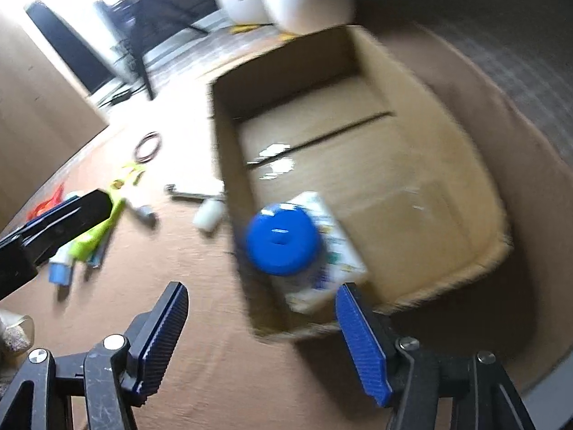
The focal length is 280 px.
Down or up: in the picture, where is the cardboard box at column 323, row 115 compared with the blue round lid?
Up.
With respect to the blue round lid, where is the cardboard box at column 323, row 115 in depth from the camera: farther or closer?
Farther.
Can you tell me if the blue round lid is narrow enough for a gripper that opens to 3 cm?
No.
